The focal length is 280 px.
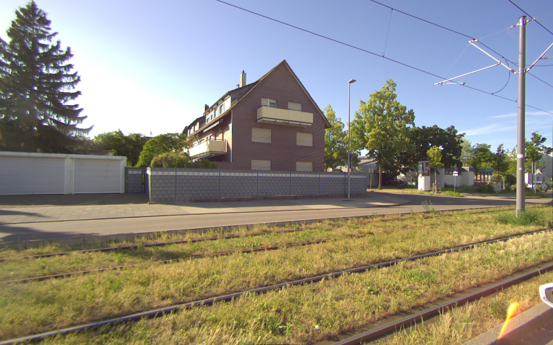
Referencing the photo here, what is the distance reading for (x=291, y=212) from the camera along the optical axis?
12.6m

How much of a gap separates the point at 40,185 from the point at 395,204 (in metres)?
21.2

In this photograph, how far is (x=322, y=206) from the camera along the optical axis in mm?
15613

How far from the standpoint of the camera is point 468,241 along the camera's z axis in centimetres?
700

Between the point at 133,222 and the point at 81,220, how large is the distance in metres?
1.90

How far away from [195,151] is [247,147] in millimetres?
7093

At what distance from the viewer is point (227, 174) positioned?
17318 mm

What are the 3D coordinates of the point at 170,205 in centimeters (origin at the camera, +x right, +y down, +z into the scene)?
(-527, 148, 1382)

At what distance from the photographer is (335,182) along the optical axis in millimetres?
21748

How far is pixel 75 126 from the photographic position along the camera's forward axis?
1242 inches

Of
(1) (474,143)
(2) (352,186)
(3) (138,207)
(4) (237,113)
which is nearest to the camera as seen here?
(3) (138,207)

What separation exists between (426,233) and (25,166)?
1986 cm

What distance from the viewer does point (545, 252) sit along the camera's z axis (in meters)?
5.92

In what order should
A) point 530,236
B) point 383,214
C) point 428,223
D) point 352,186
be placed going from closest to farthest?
point 530,236
point 428,223
point 383,214
point 352,186

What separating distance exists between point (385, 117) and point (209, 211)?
3177 cm

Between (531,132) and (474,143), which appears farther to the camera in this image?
(474,143)

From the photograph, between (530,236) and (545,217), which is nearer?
(530,236)

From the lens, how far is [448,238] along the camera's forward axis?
7.00 m

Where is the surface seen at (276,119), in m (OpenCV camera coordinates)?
(-0.15, -4.69, 24.91)

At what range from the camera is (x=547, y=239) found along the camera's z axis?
7.10 m

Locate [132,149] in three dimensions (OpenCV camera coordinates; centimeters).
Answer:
(-2543, -410, 4919)

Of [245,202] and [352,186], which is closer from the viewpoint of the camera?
[245,202]

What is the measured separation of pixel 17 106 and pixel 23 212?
71.1 ft
